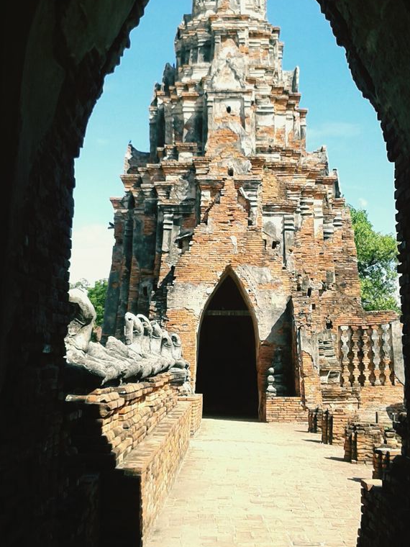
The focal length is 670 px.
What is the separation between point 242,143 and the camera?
25635mm

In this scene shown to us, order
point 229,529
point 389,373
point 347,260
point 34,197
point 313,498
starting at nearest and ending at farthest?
point 34,197 → point 229,529 → point 313,498 → point 389,373 → point 347,260

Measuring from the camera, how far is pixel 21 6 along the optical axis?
3.31 m

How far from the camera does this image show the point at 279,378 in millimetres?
18077

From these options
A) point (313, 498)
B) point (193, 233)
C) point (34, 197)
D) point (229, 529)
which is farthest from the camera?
point (193, 233)

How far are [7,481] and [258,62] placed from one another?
30.5 metres

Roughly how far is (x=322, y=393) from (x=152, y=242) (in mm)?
12352

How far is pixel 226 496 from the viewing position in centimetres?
776

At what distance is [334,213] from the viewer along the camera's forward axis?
30.2m

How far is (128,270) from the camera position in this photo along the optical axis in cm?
2837

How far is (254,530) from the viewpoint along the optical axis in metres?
6.30

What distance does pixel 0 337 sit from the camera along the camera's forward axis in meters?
3.32

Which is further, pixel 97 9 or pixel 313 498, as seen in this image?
pixel 313 498

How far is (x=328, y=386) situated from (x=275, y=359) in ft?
6.19

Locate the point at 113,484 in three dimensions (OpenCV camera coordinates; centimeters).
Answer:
(-71, 164, 547)

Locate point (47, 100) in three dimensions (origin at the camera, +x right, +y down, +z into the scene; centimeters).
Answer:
(-90, -99, 380)

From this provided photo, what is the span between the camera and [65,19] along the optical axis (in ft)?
12.4

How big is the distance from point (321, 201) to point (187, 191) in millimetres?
6388

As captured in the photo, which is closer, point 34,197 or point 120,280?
point 34,197

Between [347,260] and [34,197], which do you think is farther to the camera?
[347,260]

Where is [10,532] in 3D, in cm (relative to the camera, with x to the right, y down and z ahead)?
(-94, 125, 346)

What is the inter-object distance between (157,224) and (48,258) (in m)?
22.2

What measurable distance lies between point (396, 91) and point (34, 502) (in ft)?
10.6
